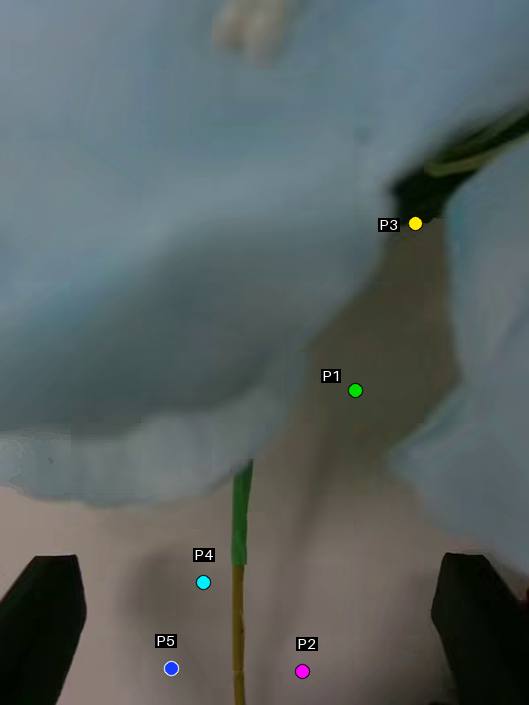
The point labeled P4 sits 0.120 meters from the camera.
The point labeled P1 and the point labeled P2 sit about 0.075 meters from each other.
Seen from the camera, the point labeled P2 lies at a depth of 0.112 meters.
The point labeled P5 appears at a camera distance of 0.118 meters.
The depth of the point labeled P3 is 0.124 meters.
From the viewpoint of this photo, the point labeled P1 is 0.120 meters away.
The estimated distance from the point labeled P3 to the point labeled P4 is 0.118 meters.
